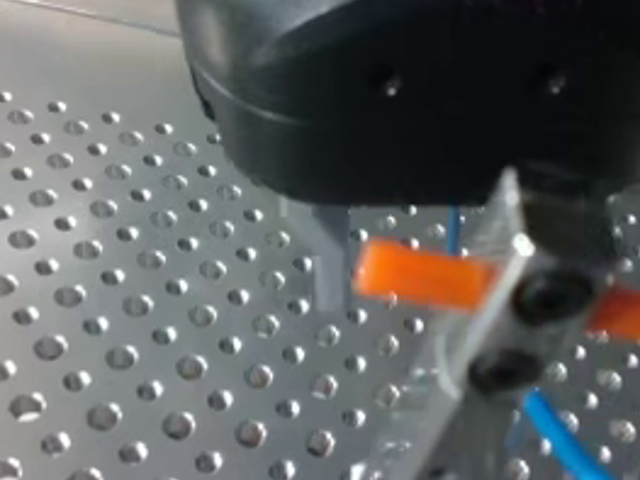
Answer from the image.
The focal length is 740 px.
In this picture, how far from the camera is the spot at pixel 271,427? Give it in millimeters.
That's 214 millimeters.
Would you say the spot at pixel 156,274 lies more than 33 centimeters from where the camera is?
no
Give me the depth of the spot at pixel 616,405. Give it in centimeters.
About 24.2 centimeters.
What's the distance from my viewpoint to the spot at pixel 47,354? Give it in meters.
The depth is 0.220 meters.
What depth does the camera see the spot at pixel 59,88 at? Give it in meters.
Around 0.303 meters.
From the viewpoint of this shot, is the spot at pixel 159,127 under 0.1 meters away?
no
